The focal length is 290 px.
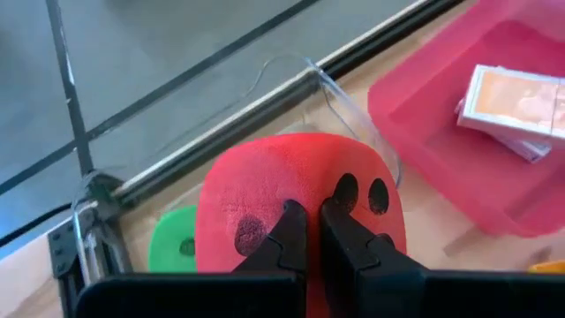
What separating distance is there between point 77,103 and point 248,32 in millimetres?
1128

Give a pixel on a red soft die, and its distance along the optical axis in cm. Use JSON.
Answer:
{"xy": [265, 203], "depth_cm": 10.8}

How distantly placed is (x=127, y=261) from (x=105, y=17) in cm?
231.4

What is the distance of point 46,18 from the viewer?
2.159 m

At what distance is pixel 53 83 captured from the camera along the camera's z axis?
6.054 feet

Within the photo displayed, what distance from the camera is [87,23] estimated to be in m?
2.033

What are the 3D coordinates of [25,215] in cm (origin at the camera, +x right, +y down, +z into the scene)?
(-132.6, 27.3, 144.5)

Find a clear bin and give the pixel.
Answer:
[351,104]

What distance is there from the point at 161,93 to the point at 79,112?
0.539 m

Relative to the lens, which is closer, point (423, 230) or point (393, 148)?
point (423, 230)

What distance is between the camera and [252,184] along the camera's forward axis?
0.113 meters

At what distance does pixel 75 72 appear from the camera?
1.853m

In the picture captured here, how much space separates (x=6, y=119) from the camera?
1800 millimetres

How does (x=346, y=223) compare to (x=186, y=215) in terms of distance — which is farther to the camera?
(x=186, y=215)

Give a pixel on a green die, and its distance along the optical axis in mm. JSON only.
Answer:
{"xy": [170, 240], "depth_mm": 242}

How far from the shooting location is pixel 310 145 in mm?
108

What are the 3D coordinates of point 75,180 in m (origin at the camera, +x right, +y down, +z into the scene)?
(-1.083, 0.098, 1.464)

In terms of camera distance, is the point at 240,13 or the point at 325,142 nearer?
the point at 325,142

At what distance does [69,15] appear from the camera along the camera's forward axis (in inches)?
83.65

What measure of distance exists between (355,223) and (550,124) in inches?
11.19
